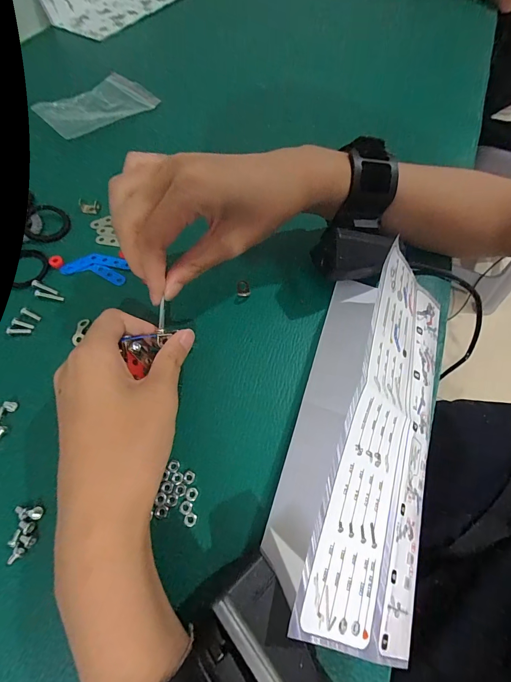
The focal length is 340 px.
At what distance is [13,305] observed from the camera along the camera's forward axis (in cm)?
25.1

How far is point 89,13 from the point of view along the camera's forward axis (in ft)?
1.666

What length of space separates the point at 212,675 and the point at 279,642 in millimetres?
30

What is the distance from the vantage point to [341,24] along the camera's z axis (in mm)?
796

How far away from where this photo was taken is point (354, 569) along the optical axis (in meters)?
0.158

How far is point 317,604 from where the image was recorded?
0.470 feet

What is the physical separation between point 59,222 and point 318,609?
13.17 inches

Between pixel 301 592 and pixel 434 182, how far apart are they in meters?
0.278

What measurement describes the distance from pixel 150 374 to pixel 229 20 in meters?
0.992

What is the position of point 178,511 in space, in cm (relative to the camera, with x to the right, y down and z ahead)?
(-4.4, 9.8, 19.4)

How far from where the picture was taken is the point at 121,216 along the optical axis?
0.195m

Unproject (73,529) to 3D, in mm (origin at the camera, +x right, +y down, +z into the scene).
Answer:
(-74, 77, 137)

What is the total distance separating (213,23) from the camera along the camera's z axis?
0.785m

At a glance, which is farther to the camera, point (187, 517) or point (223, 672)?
point (187, 517)

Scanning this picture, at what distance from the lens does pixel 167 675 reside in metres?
0.122

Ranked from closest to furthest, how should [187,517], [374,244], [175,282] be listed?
1. [187,517]
2. [175,282]
3. [374,244]

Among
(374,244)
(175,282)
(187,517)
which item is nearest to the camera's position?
(187,517)

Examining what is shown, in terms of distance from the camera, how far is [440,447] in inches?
13.52

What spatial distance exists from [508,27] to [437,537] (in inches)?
36.20

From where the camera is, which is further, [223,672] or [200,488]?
[200,488]

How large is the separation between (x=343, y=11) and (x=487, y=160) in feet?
1.562

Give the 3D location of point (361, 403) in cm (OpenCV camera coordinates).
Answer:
(5.6, 3.3, 17.8)

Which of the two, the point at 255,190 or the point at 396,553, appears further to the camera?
the point at 255,190
